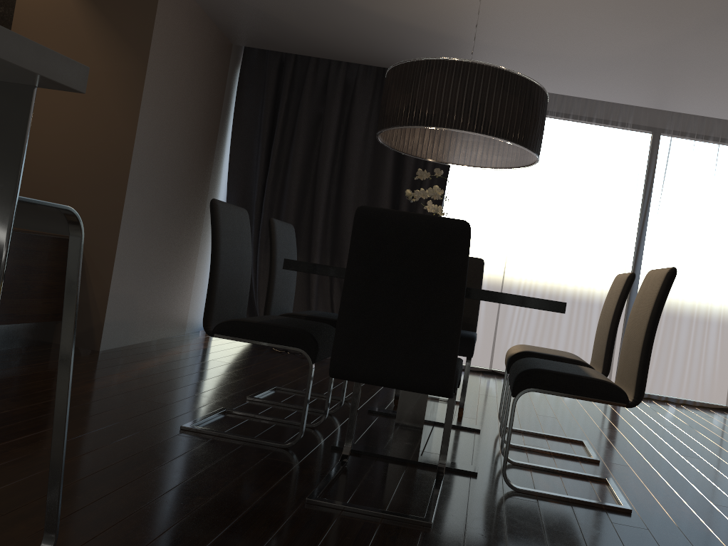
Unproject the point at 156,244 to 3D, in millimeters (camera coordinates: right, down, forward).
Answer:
(-1482, -206, 4702)

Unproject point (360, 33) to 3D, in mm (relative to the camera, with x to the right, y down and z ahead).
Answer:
(-19, -1780, 4660)

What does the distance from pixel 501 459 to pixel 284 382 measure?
1.59 metres

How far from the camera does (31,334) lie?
13.2 ft

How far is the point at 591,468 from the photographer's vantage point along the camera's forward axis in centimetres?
288

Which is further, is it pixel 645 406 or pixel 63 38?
pixel 645 406

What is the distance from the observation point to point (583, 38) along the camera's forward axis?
399cm

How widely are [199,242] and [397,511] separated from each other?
12.7ft

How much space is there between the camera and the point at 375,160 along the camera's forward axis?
5.63 metres

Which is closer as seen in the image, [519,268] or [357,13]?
[357,13]

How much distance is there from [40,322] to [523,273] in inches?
147

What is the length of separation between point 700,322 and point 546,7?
133 inches

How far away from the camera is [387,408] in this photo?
3618mm

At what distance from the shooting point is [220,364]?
4274mm

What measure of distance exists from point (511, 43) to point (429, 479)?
3.15m

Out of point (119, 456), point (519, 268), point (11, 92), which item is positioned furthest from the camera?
point (519, 268)

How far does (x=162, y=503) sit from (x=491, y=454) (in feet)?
5.10

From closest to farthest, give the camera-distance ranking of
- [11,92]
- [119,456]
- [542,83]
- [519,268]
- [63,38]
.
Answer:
1. [11,92]
2. [119,456]
3. [63,38]
4. [542,83]
5. [519,268]

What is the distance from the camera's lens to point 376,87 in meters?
5.64

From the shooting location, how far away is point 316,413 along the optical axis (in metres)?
3.27

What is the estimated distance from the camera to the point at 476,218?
18.6 feet

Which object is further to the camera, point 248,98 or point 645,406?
point 248,98

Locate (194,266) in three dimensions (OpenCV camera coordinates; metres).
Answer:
(-1.41, -0.05, 5.45)
